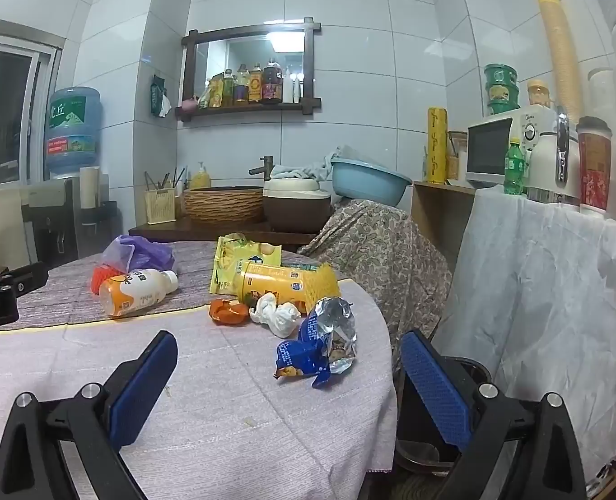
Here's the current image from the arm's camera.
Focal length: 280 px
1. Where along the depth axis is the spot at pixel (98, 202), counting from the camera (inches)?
The spot at pixel (98, 202) sits about 33.7 inches away.
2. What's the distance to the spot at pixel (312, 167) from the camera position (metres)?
Roughly 1.007 metres from the viewpoint.
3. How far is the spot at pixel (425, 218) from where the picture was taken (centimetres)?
The camera is 136.9 centimetres from the spot at pixel (425, 218).
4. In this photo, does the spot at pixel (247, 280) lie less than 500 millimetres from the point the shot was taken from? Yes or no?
Yes
